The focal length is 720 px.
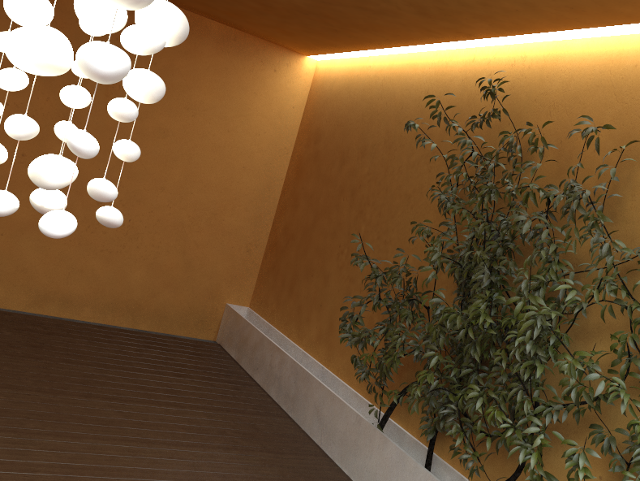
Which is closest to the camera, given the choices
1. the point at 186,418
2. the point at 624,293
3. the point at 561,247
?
the point at 624,293

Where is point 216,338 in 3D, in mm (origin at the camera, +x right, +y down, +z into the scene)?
(-1045, 984, 7309)

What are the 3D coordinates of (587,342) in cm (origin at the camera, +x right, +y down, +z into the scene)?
(134, 51, 358)

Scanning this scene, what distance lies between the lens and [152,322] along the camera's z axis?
7001mm

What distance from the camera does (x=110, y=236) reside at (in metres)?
6.68

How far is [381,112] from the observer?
587 centimetres

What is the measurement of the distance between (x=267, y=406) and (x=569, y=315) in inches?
109

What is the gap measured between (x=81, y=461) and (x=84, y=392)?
106 cm

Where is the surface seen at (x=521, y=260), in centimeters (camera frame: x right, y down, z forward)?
(116, 11, 410)

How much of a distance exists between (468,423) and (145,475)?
5.86ft

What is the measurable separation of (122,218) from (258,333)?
14.7ft

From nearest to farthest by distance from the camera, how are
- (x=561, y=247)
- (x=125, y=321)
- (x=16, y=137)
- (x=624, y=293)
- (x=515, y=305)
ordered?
1. (x=16, y=137)
2. (x=624, y=293)
3. (x=561, y=247)
4. (x=515, y=305)
5. (x=125, y=321)

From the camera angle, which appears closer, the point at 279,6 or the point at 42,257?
the point at 279,6

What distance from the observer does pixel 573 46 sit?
161 inches

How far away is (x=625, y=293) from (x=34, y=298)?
5.13m

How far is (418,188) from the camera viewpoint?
5171 millimetres

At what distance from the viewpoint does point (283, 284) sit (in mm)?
6803

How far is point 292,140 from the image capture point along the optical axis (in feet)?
23.8

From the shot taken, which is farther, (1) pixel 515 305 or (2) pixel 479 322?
(1) pixel 515 305

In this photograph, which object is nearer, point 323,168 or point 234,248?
point 323,168

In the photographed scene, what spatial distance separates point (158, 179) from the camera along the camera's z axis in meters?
6.77

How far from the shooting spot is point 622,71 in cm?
374

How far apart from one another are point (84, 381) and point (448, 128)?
3110mm
